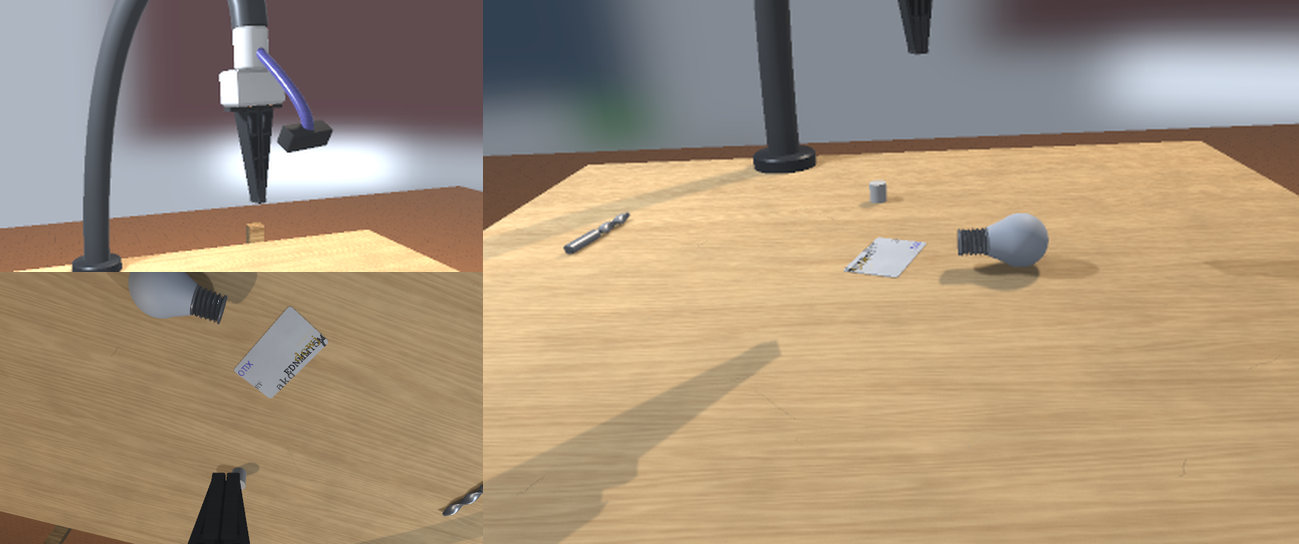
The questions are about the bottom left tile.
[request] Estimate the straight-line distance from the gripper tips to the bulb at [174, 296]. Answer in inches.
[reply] 6.4 inches
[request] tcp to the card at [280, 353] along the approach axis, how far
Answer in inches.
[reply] 7.2 inches
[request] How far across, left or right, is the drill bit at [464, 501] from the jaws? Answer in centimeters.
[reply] right: 29.9 centimeters
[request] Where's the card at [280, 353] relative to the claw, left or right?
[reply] right
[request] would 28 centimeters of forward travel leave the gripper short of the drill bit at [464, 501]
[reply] no
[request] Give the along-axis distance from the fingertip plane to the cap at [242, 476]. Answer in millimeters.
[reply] 168 millimeters
